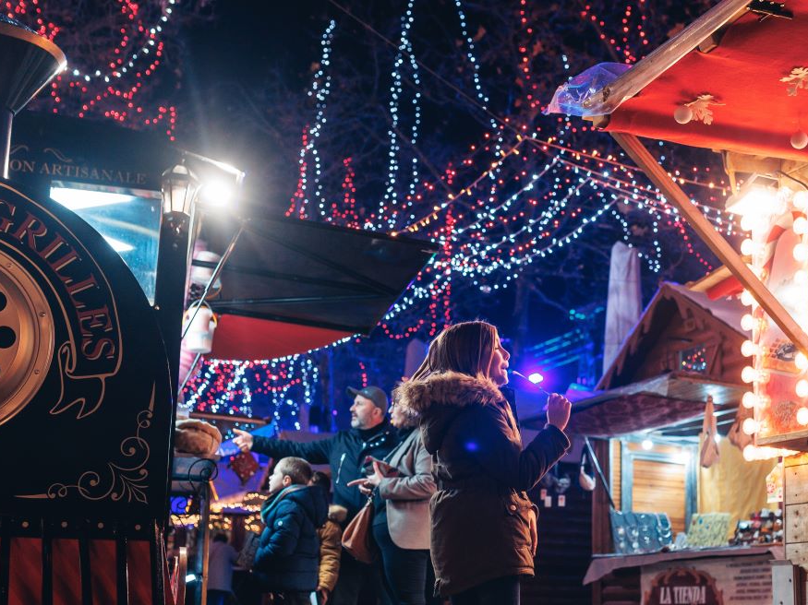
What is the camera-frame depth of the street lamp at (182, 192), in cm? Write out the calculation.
Edge pixels: (188, 168), (188, 226)
Physical span parallel to the image plane ≈ 32.1 cm
Span in the image = 226 - 168 = 58 px
Focal length ≈ 980 px
Distance from the camera = focal length × physical span / span in the image = 980 × 32.1 / 58 = 542.4 cm
